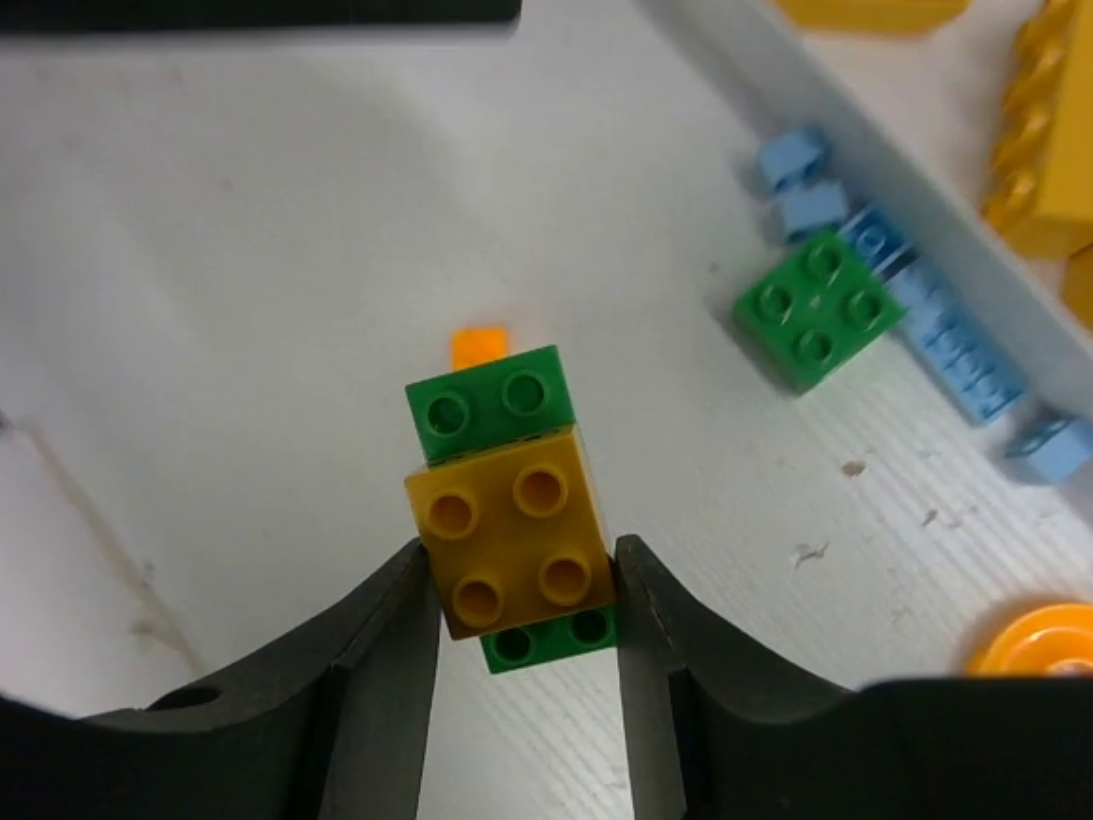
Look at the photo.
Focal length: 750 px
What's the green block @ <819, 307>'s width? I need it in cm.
3.3 centimetres
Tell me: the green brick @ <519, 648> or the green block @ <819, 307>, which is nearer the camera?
The green brick
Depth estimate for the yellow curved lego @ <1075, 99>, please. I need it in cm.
17.0 centimetres
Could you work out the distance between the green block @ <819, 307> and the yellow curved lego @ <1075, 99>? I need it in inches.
2.8 inches
